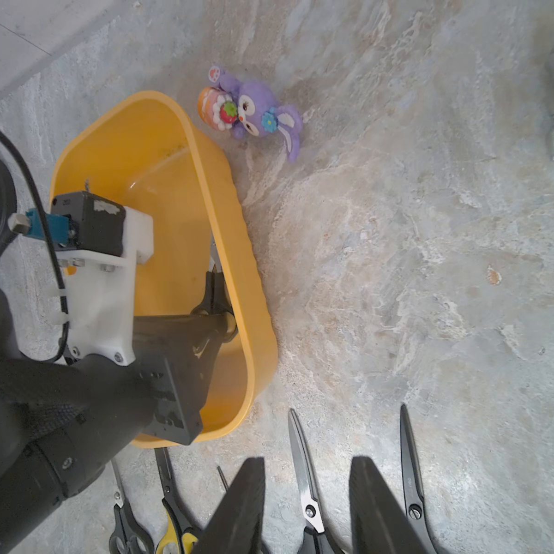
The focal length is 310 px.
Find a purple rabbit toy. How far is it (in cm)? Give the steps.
Pixel: (238, 106)
Endpoints: (242, 137), (266, 85)
Apparent size = √((266 - 242)² + (137 - 85)²) = 57 px
Actual size ≈ 4.5 cm
Depth = focal length × actual size / apparent size = 310 × 4.5 / 57 = 24.5 cm
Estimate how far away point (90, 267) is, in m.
0.191
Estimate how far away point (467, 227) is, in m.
0.218
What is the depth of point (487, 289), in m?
0.217
